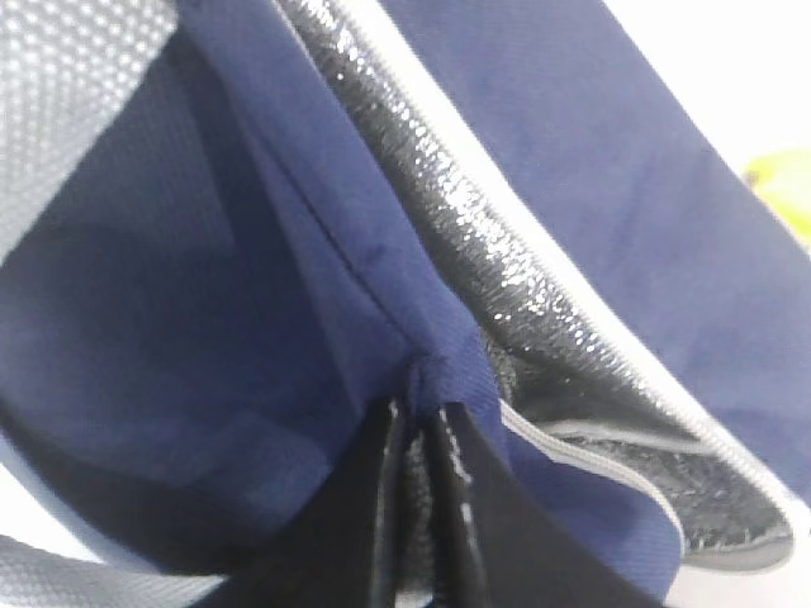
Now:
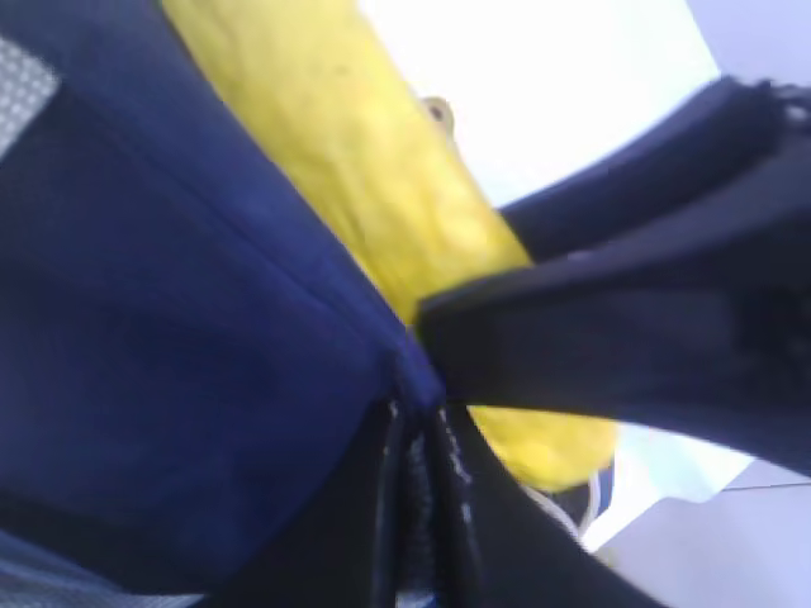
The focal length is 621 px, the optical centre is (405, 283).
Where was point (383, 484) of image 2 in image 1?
on the gripper
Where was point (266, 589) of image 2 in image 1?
on the gripper
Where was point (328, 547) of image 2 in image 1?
on the gripper
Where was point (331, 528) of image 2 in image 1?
on the gripper
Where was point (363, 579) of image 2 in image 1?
on the gripper
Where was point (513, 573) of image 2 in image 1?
on the gripper
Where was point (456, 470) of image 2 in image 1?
on the gripper
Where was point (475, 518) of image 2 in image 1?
on the gripper
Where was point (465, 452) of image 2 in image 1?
on the gripper
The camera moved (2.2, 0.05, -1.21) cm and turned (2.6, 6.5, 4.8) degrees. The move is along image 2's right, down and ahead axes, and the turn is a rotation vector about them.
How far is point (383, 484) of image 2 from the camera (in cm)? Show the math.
Same point in image 1: it moves with the camera, so can't triangulate
Estimated depth: about 9.1 cm
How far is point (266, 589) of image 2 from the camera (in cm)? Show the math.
Same point in image 1: it moves with the camera, so can't triangulate
Estimated depth: about 6.8 cm
